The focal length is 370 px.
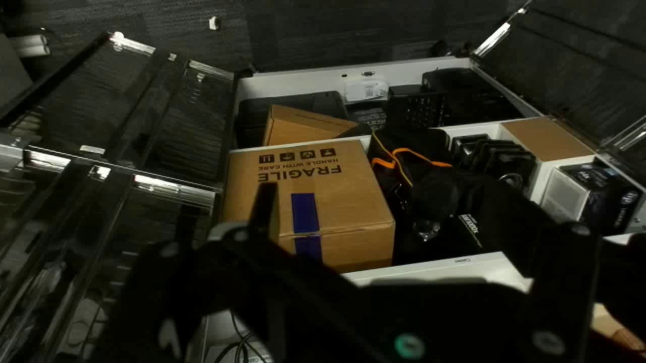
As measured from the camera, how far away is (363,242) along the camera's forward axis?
27.75 inches

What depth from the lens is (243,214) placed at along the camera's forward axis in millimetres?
719

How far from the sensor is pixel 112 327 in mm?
78

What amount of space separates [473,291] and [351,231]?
59.9 cm

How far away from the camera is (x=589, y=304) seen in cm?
7.9

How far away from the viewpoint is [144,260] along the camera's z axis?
0.329ft

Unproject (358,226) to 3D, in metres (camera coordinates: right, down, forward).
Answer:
(0.063, 0.082, 0.690)

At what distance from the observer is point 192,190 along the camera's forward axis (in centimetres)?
67.4

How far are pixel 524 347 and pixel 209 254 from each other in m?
0.085

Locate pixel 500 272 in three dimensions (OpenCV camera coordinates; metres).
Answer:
(0.315, 0.161, 0.662)

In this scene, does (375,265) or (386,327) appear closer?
(386,327)

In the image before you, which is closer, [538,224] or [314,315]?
[314,315]

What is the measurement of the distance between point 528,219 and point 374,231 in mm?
573

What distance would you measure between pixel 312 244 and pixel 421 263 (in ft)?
0.655

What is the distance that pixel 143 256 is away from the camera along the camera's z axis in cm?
10.2

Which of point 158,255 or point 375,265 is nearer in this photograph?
point 158,255

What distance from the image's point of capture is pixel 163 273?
0.095 m
